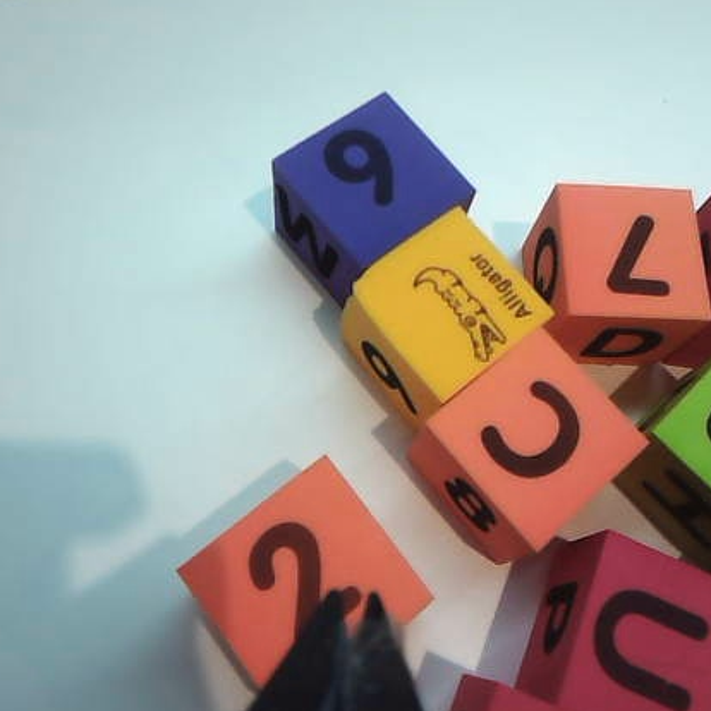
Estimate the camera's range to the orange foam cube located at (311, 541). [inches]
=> Somewhere near 8.5 in.
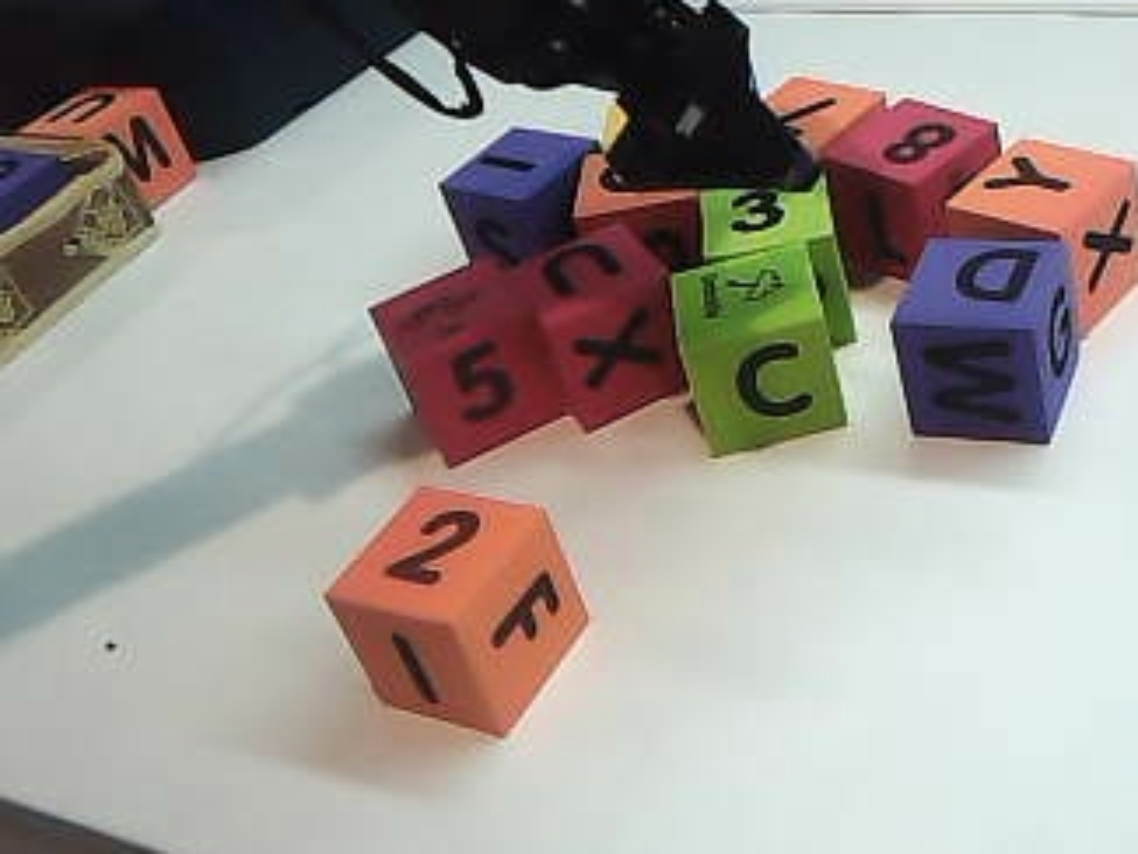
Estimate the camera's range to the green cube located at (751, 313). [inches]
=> Somewhere near 21.8 in.
